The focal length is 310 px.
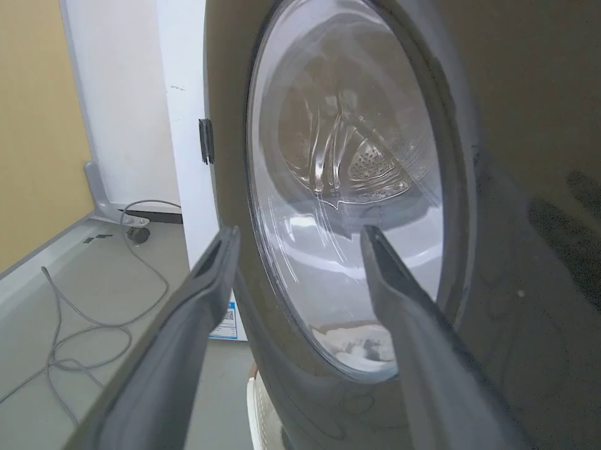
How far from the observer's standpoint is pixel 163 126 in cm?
98.2

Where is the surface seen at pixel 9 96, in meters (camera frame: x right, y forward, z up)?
(-0.717, 0.718, 0.317)

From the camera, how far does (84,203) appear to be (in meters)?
1.011

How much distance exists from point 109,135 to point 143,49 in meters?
0.307

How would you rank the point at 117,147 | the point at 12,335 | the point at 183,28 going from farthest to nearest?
the point at 117,147, the point at 12,335, the point at 183,28

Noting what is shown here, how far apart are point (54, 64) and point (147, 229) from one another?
0.572 metres

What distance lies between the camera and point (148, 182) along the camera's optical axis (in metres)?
1.086

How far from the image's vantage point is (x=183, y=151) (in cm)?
46.2

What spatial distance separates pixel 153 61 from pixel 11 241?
0.625 metres

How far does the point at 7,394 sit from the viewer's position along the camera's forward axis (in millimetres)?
577

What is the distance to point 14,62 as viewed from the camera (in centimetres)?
71.5

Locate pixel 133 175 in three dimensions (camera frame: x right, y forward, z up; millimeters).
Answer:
(-590, 1076, 173)

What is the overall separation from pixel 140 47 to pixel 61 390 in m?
0.891

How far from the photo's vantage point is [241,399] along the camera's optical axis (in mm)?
595

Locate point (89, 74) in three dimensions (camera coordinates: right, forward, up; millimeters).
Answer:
(-648, 910, 461)

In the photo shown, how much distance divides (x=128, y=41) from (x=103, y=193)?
0.515 metres

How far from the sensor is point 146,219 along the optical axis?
3.524 feet

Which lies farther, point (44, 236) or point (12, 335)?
point (44, 236)

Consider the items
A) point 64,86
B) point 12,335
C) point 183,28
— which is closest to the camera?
point 183,28

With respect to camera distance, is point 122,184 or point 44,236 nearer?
point 44,236

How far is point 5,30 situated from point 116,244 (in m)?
0.649

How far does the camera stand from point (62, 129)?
0.886 m

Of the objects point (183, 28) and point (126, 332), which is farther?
point (126, 332)
